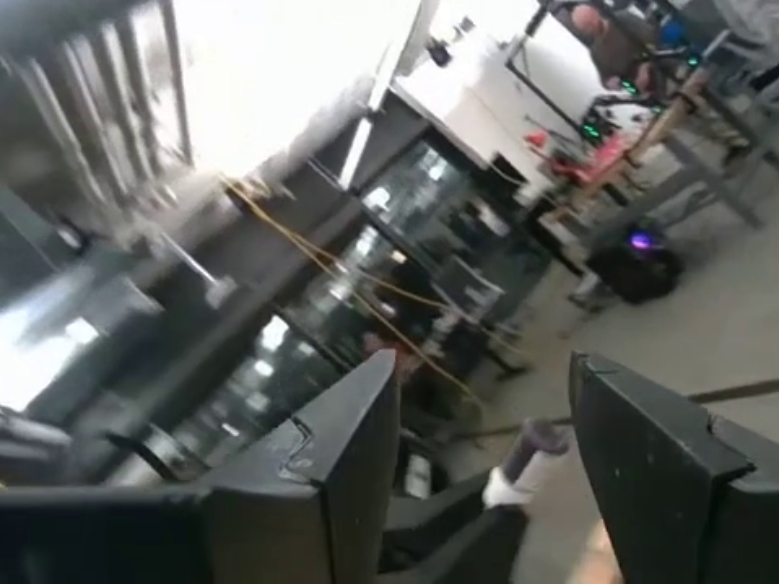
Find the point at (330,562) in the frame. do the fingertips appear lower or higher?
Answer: higher
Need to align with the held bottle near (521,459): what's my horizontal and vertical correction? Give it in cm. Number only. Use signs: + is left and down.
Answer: [-1.8, 7.4]
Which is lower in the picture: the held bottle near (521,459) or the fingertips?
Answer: the held bottle near (521,459)
